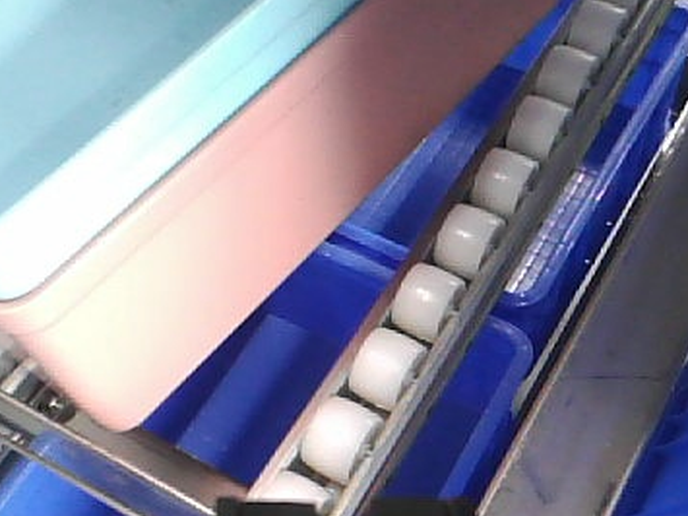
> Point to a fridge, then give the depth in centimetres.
fridge not found
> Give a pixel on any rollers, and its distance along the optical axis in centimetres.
x=481, y=229, 42 cm
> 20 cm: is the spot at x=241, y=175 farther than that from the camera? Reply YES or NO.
YES
